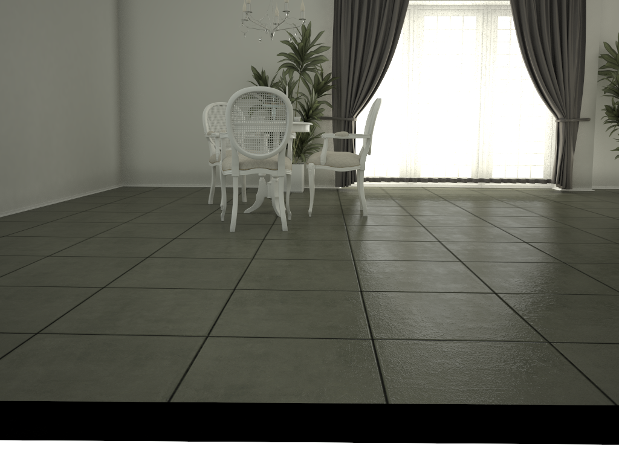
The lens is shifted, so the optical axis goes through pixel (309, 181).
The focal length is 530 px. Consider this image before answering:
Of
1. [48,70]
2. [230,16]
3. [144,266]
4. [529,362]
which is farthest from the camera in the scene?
[230,16]

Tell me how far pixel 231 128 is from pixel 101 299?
5.97ft

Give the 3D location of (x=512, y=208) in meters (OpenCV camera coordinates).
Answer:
(2.04, 0.27, 5.38)

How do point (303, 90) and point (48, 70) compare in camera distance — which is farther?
point (303, 90)

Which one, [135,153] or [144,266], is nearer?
[144,266]

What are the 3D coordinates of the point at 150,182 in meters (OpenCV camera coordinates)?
(-2.19, 0.02, 7.36)

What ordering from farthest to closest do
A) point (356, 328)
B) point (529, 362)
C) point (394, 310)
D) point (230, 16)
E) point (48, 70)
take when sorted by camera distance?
point (230, 16) → point (48, 70) → point (394, 310) → point (356, 328) → point (529, 362)

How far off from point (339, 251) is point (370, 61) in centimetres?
422

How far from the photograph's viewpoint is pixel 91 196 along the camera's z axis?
20.3 feet

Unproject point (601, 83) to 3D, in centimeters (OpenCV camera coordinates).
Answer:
(403, -136, 737)

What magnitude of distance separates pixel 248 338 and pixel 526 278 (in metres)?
1.55

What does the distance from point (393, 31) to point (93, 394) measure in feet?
20.2

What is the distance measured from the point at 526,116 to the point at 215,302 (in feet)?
19.6

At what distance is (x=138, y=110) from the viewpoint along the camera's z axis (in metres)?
7.28

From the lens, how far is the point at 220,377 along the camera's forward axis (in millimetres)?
1579

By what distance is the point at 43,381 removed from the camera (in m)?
1.54

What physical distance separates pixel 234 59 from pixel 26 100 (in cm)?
286

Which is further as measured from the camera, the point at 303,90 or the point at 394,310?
the point at 303,90

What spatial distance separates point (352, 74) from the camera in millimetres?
6898

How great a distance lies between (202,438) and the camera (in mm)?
1434

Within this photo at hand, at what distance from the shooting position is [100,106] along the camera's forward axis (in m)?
6.63

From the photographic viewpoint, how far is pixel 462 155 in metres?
7.17

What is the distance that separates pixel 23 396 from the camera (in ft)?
4.78
